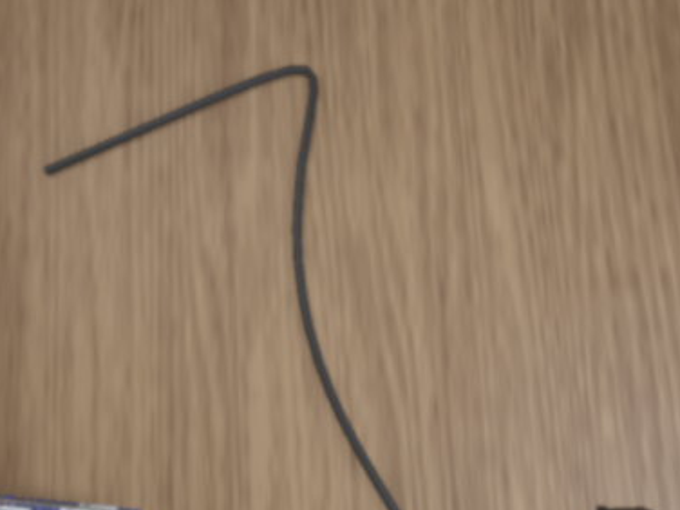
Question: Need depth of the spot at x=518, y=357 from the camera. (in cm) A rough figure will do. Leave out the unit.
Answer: 34

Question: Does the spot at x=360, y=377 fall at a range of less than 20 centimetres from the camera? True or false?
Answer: false

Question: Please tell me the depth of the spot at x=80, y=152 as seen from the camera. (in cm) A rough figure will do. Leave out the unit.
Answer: 37

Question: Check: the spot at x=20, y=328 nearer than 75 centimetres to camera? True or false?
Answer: true

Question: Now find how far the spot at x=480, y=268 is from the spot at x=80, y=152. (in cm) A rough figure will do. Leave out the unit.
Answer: 20

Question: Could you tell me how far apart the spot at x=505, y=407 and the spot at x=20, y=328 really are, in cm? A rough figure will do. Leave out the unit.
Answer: 22

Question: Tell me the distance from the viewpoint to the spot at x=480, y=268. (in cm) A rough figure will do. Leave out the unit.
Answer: 35

